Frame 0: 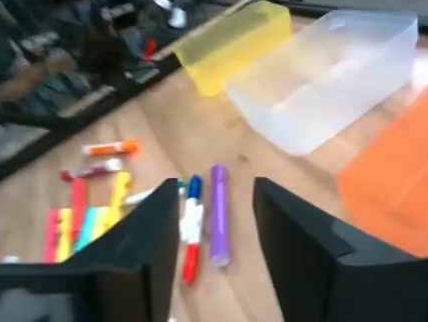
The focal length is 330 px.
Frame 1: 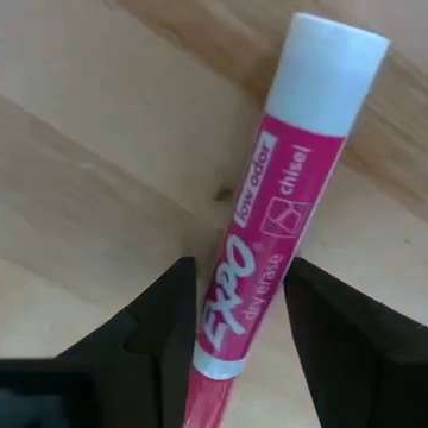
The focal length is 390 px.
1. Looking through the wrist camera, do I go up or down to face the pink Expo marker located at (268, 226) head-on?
Up.
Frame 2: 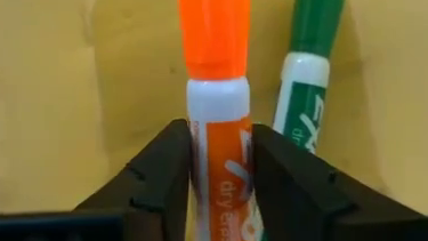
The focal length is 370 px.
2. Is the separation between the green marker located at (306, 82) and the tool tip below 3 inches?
Yes.
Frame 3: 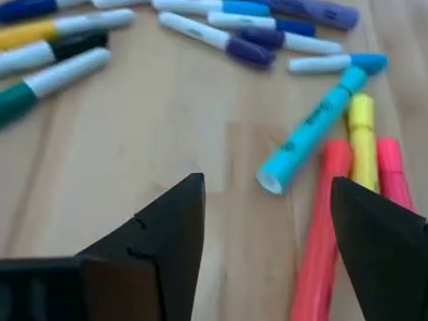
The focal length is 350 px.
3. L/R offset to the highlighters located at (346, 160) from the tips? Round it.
2 inches to the right.
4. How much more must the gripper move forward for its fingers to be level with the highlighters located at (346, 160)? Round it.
Roughly 4 inches.
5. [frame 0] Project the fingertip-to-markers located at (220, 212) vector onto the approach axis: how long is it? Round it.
Roughly 7 inches.
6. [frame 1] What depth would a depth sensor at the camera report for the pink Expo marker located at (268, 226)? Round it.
Roughly 3 inches.
